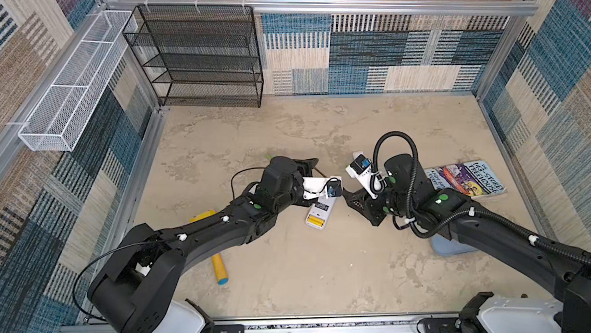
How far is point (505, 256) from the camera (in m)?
0.516
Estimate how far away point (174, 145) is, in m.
1.122
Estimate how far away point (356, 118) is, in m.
1.174
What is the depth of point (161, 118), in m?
1.212
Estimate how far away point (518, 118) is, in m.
1.069
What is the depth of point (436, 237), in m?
0.867
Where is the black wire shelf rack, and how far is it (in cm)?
(190, 56), 113.0 cm
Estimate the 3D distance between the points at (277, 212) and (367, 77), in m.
0.714
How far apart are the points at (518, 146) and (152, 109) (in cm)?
126.7
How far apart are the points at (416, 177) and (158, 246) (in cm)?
45.2
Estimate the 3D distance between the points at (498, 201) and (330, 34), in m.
0.703
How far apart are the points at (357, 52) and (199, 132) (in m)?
0.596
